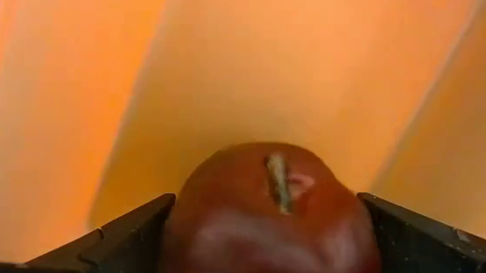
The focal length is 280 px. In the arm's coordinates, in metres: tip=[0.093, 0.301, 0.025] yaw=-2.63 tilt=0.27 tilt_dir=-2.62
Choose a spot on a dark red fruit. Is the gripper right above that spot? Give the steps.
Dark red fruit: pixel (272, 228)
Spot straight below the gripper: (263, 203)
Error right in the image ~ -0.011 m, after correcting for the viewing angle (in raw pixels, the point is right of the landing spot)
Error up in the image ~ 0.013 m, after correcting for the viewing angle (in raw pixels, the point is below the landing spot)
Image right, in the arm's axes = (cos(yaw), sin(yaw)) = (cos(-2.63), sin(-2.63)) = (-0.872, -0.490)
Image up, in the arm's axes = (-sin(yaw), cos(yaw)) = (0.490, -0.872)
Move = error right * image right + error up * image up = -0.011 * (-0.872, -0.490) + 0.013 * (0.490, -0.872) = (0.016, -0.006) m
New position = tip + move = (0.093, 0.301) + (0.016, -0.006) = (0.109, 0.295) m
Distance to move = sqrt(0.016**2 + (-0.006)**2) = 0.017 m
Lined up (within 0.02 m)? 0.017 < 0.02, so yes
